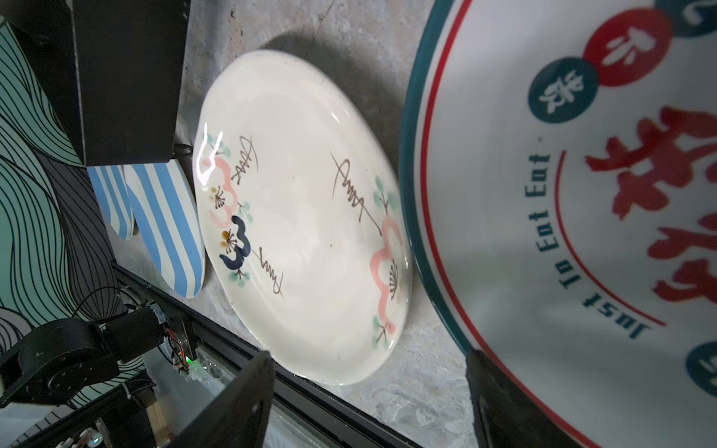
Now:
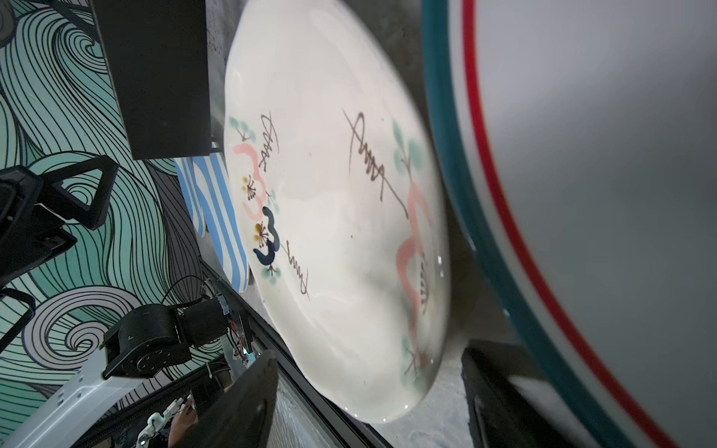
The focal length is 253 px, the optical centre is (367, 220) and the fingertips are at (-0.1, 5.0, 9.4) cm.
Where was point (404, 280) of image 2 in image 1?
[375, 277]
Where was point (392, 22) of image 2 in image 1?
[371, 100]
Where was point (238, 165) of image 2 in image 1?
[206, 176]
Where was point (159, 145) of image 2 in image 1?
[118, 151]
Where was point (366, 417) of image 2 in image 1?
[343, 382]
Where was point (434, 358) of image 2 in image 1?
[400, 325]
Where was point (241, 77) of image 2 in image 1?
[225, 104]
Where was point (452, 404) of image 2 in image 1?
[404, 361]
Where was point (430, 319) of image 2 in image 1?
[397, 301]
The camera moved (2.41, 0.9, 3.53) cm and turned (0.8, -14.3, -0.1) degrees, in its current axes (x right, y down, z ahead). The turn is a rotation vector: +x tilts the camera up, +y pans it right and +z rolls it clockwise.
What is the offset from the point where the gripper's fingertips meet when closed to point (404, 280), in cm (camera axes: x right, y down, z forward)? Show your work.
Match in image 1: (375, 277)
Lens distortion: small
With the camera's turn undone = (375, 277) rotated by (-0.8, 14.3, 0.1) degrees = (440, 283)
Disparity in x = 440 - 404 = 36 px
Pixels from centre = 440 - 367 = 73 px
Depth = (focal length * move right - pixels from centre * move ahead) / disparity = (253 * 2.41 - 73 * 3.53) / 36 = (609.73 - 257.69) / 36 = 352.04 / 36 = 9.8 cm
Right of the camera = (x - centre x) * depth / focal length = (404 - 367) * 9.8 / 253 = 1.4 cm
Down from the camera = (y - centre y) * depth / focal length = (280 - 220) * 9.8 / 253 = 2.3 cm
Offset = (right, down, depth) - fingertips = (1.4, 2.3, 9.8) - (-0.1, 5.0, 9.4) = (1.5, -2.7, 0.4) cm
If I closed now, would that point be between the fingertips? no
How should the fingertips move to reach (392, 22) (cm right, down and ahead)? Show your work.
Match in image 1: (371, 100)
Lens distortion: small
With the camera's turn undone = (371, 100) rotated by (-0.8, 14.3, 0.1) degrees = (436, 100)
Disparity in y = 100 - 22 = 78 px
Pixels from centre = 100 - 220 = -120 px
Depth = (focal length * move down - pixels from centre * move ahead) / disparity = (253 * 0.9 - (-120) * 3.53) / 78 = (227.7 - (-423.6)) / 78 = 651.3 / 78 = 8.3 cm
Right of the camera ≈ 0.8 cm
Down from the camera ≈ -6.2 cm
Offset = (right, down, depth) - fingertips = (0.8, -6.2, 8.3) - (-0.1, 5.0, 9.4) = (0.9, -11.2, -1.1) cm
If I closed now, would that point be between the fingertips? no
